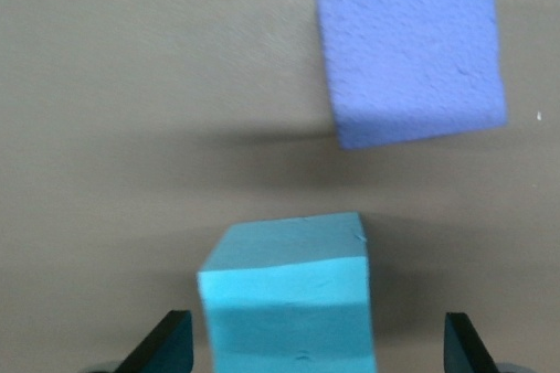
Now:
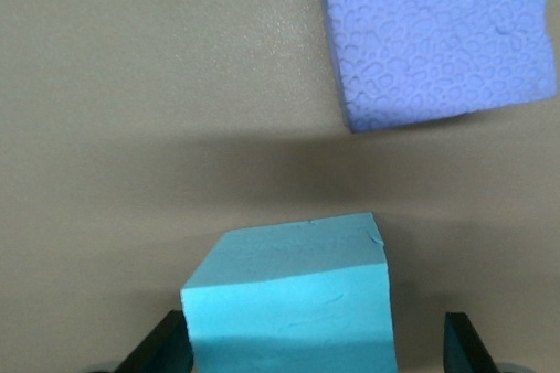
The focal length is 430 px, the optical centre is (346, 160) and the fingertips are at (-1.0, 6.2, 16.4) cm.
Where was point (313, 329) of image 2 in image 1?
[304, 307]
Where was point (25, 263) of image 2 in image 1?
[55, 246]
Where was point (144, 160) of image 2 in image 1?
[161, 160]
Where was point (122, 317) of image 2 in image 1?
[142, 295]
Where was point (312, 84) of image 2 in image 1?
[309, 100]
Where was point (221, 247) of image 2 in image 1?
[229, 238]
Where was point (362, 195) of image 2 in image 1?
[351, 196]
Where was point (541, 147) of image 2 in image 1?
[505, 159]
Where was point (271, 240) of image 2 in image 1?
[271, 233]
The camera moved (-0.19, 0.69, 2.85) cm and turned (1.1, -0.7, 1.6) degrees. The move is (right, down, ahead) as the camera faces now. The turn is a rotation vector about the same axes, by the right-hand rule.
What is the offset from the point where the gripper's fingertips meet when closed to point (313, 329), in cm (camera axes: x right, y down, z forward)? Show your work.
Match in image 1: (304, 307)
Lens distortion: small
With the camera's turn undone = (304, 307) rotated by (-1.1, 0.7, -1.6) degrees = (313, 317)
Shift in y = 317 - 329 = -12 px
Pixels from centre = 317 - 160 = 157 px
Depth = (focal length · move down - pixels from centre · move ahead) / shift = (430 · 0.69 - 157 · 2.85) / (-12) = (296.7 - 447.45) / (-12) = -150.75 / (-12) = 12.6 cm
Right of the camera = (x - centre x) · depth / focal length = (313 - 346) · 12.6 / 430 = -1.0 cm
Down from the camera = (y - centre y) · depth / focal length = (329 - 160) · 12.6 / 430 = 5.0 cm
From the fingertips = (right, down, depth) - fingertips = (-1.0, 5.0, 12.6) - (-1.0, 6.2, 16.4) = (0.0, -1.2, -3.8) cm
Is that point where the fingertips would close? maybe
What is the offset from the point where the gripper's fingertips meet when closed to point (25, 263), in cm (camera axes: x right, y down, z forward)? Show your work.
Match in image 1: (55, 246)
Lens distortion: small
With the camera's turn undone = (55, 246) rotated by (-1.1, 0.7, -1.6) degrees = (64, 262)
Shift in x = 64 - 25 = 39 px
Pixels from centre = 64 - 346 = -282 px
Depth = (focal length · move right - pixels from centre · move ahead) / shift = (430 · (-0.19) - (-282) · 2.85) / 39 = (-81.7 - (-803.7)) / 39 = 722 / 39 = 18.5 cm
Right of the camera ≈ -14.0 cm
Down from the camera ≈ 4.5 cm
From the fingertips = (right, down, depth) - fingertips = (-14.0, 4.5, 18.5) - (-1.0, 6.2, 16.4) = (-13.0, -1.7, 2.1) cm
Is that point where the fingertips would close? no
